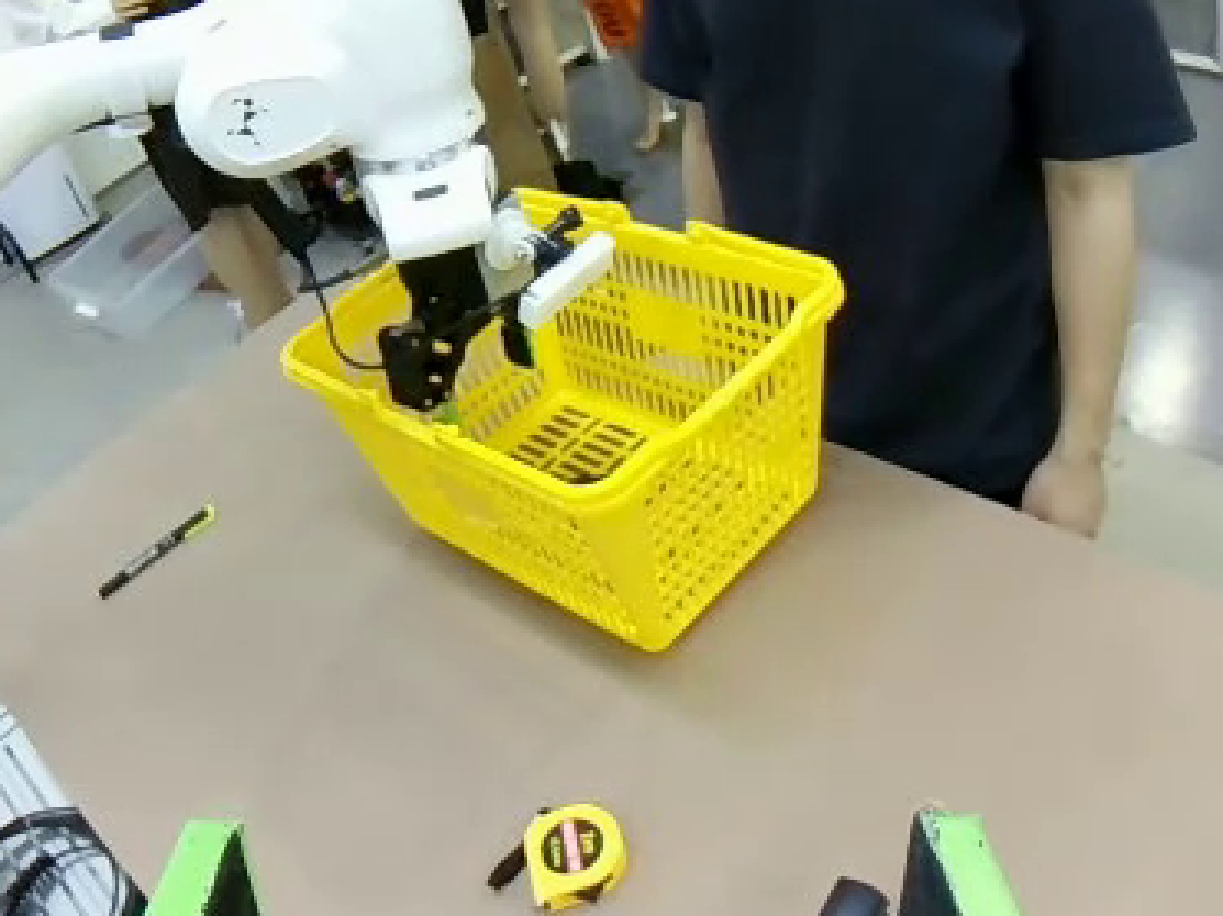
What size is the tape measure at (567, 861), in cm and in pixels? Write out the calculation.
Physical size: about 6.9 cm
Edges: (536, 901), (607, 810)
Size in the image = sqrt((607 - 536)^2 + (901 - 810)^2) = 115 px
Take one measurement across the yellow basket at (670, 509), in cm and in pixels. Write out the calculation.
Physical size: about 27.3 cm
Edges: (475, 554), (656, 229)
Size in the image = sqrt((656 - 475)^2 + (554 - 229)^2) = 372 px
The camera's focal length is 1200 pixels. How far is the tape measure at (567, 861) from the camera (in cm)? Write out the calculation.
Distance from the camera = focal length * physical size / size in the image = 1200 * 6.9 / 115 = 72.0 cm
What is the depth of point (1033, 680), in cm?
70.4
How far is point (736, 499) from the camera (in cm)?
77.6
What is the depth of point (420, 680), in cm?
85.0
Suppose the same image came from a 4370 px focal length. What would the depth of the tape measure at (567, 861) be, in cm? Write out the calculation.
Distance from the camera = focal length * physical size / size in the image = 4370 * 6.9 / 115 = 262.2 cm
